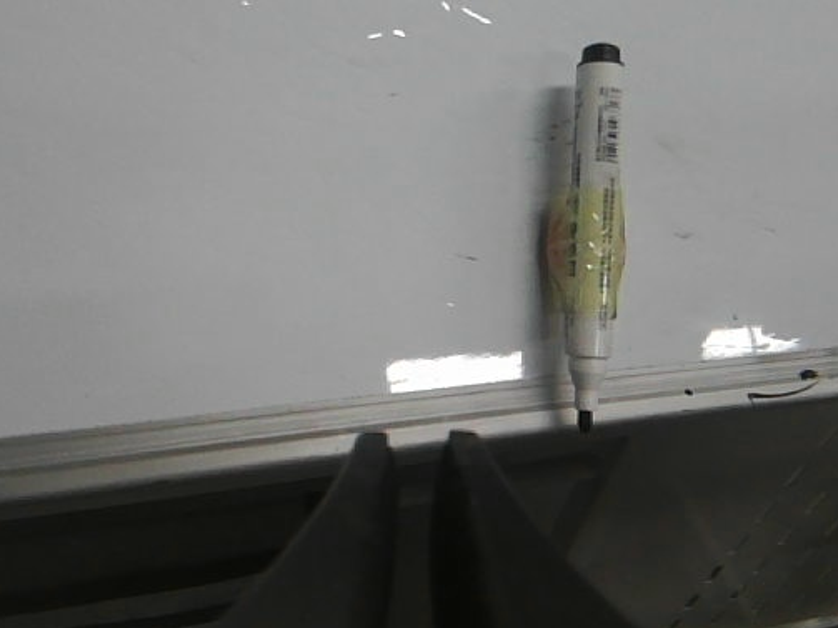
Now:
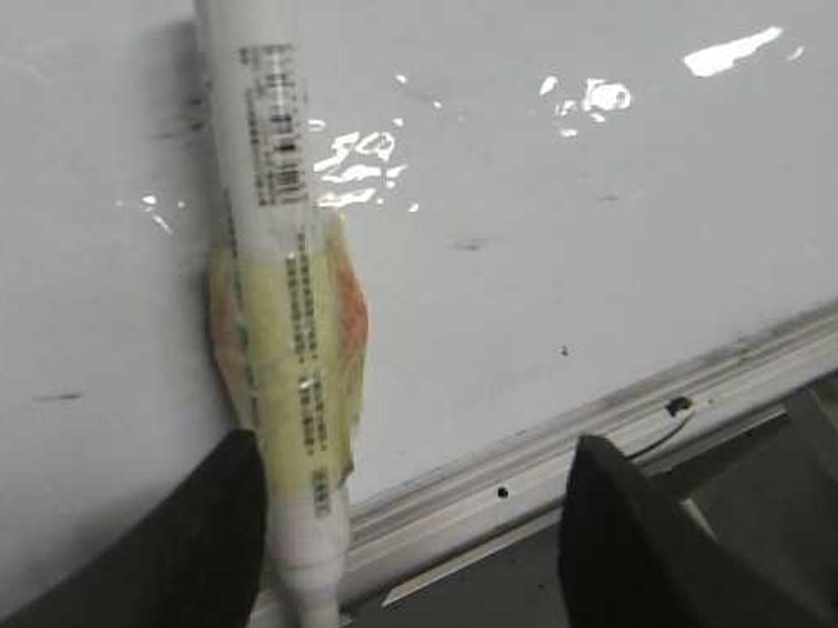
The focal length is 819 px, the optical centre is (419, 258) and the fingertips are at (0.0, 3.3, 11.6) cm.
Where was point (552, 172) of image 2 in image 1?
[736, 206]
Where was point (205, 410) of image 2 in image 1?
[531, 287]
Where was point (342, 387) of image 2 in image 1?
[618, 267]
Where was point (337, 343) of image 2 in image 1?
[619, 242]
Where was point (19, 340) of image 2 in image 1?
[455, 223]
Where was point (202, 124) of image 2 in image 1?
[556, 136]
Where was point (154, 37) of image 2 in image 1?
[541, 92]
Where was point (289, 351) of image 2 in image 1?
[598, 235]
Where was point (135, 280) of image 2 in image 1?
[512, 207]
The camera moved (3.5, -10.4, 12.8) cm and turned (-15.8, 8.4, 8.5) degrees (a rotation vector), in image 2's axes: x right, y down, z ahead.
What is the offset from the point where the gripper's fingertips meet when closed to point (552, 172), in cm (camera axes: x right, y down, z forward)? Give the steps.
Same point in image 1: (736, 206)
Lens distortion: small
Corrected for the turn = (736, 206) rotated by (15.8, -8.4, -8.5) degrees = (592, -62)
Parallax in y = -62 - 172 = -234 px
Pixels from centre = -62 - 258 = -320 px
Depth = (focal length * move down - pixels from centre * move ahead) / parallax = (819 * (-10.4) - (-320) * 12.8) / (-234) = (-8517.6 - (-4096)) / (-234) = -4421.6 / (-234) = 18.9 cm
Right of the camera = (x - centre x) * depth / focal length = (552 - 419) * 18.9 / 819 = 3.1 cm
Down from the camera = (y - centre y) * depth / focal length = (172 - 258) * 18.9 / 819 = -2.0 cm
Offset = (right, down, depth) - fingertips = (3.1, -2.0, 18.9) - (0.0, 3.3, 11.6) = (3.1, -5.3, 7.3) cm
Between the fingers? no
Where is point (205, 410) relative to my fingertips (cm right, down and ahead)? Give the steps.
Same point in image 1: (531, 287)
Lens distortion: small
Corrected for the turn = (531, 287) rotated by (15.8, -8.4, -8.5) degrees = (397, 50)
Parallax in y = 50 - 410 = -360 px
Pixels from centre = 50 - 258 = -208 px
Depth = (focal length * move down - pixels from centre * move ahead) / parallax = (819 * (-10.4) - (-208) * 12.8) / (-360) = (-8517.6 - (-2662.4)) / (-360) = -5855.2 / (-360) = 16.3 cm
Right of the camera = (x - centre x) * depth / focal length = (205 - 419) * 16.3 / 819 = -4.3 cm
Down from the camera = (y - centre y) * depth / focal length = (410 - 258) * 16.3 / 819 = 3.0 cm
Offset = (right, down, depth) - fingertips = (-4.3, 3.0, 16.3) - (0.0, 3.3, 11.6) = (-4.3, -0.3, 4.7) cm
Between the fingers? no
